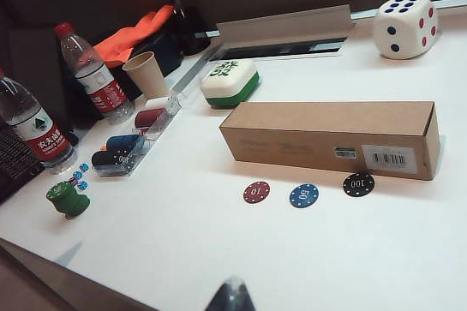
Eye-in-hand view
Prompt: Depth estimate for the red chip seen at <257, 192>, please. Answer in metres.
Response: 0.536 m

Prompt: how wide would u say the blue chip seen at <305, 195> is
Answer in metres.
Response: 0.037 m

Prompt: In the real world, how long is the white barcode label seen at <386, 158> in metres?
Response: 0.059 m

Prompt: Give me the depth of the rectangular box seen at <333, 137>. Answer in metres.
Response: 0.480 m

Prompt: Report the point-to-point distance between the blue chip seen at <305, 195> and the rectangular box seen at <333, 137>. Answer in metres.
Response: 0.084 m

Prompt: Can you estimate how far the red chip seen at <257, 192> is from the white barcode label seen at <386, 158> in metres?
Response: 0.180 m

